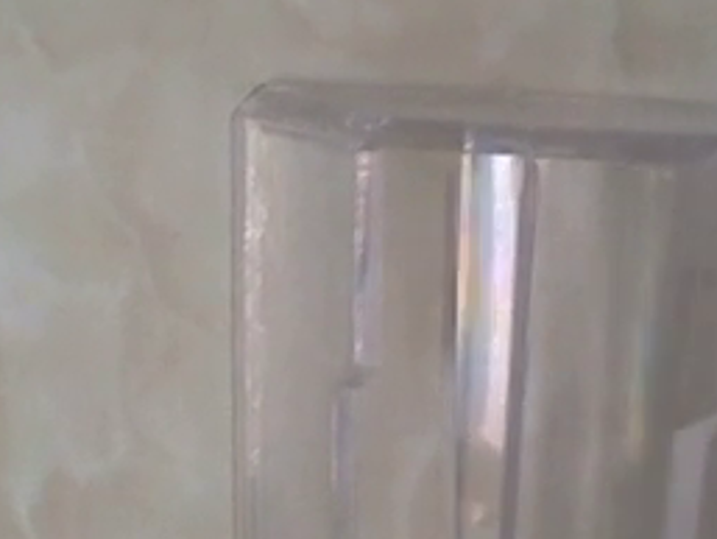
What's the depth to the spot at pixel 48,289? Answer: Somewhere near 0.153 m.
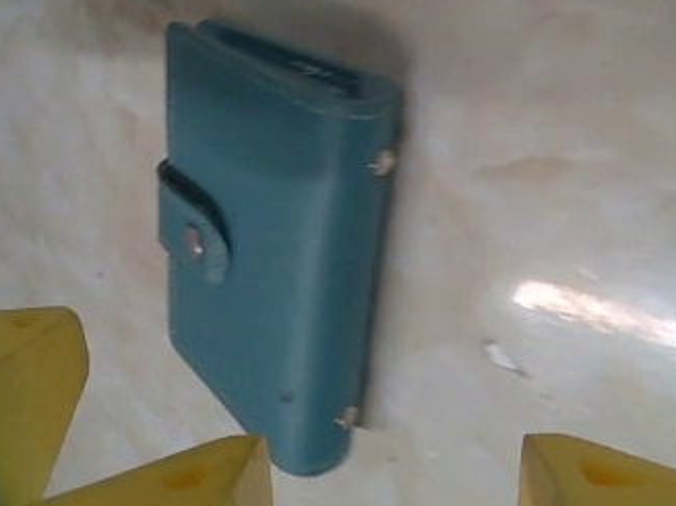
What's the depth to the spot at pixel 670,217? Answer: Somewhere near 0.149 m.
